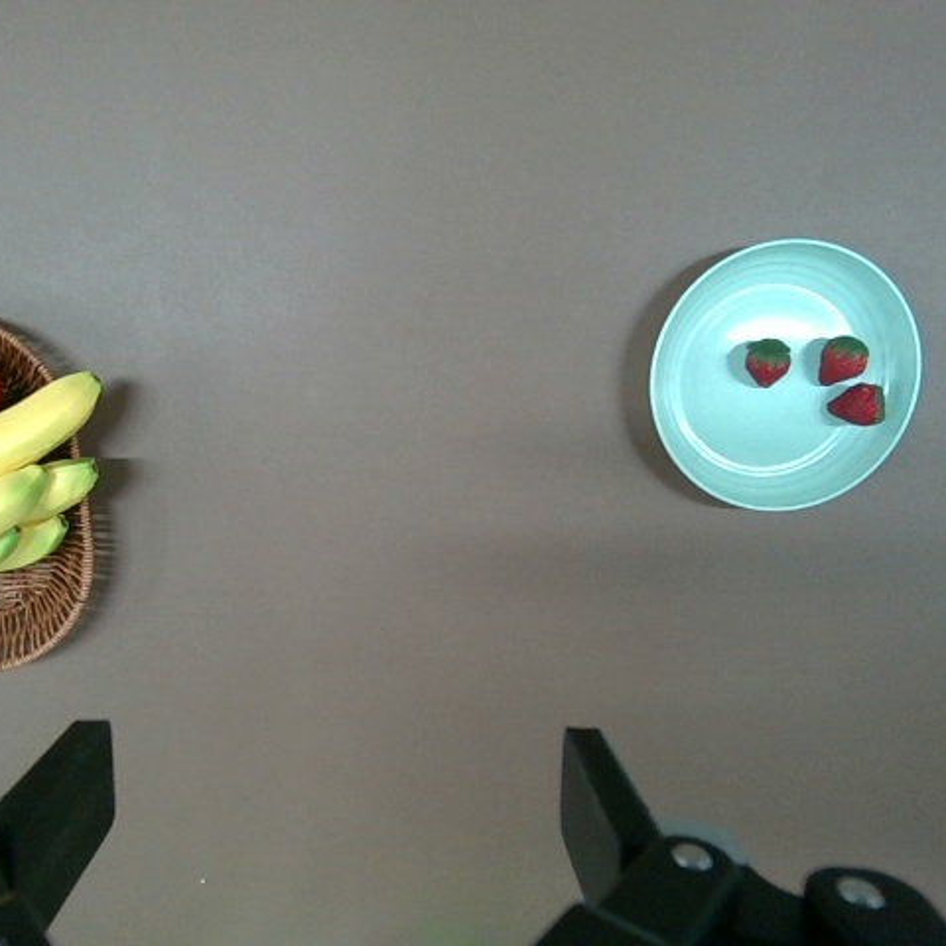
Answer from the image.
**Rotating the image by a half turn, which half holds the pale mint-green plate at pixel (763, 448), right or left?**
left

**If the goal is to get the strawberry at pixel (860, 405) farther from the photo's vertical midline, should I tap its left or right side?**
left

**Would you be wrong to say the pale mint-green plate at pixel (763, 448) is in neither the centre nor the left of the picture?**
no

